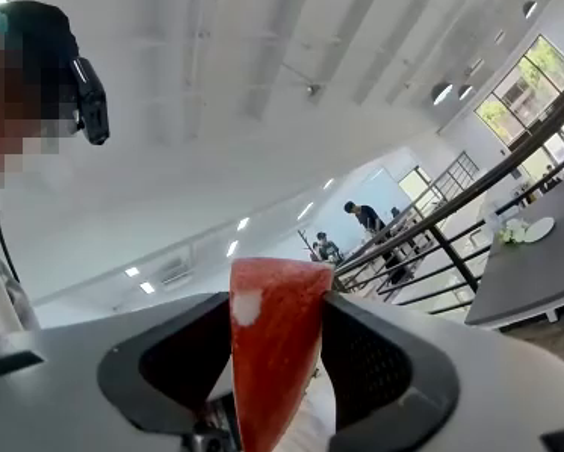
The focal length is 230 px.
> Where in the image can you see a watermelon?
<274, 349>
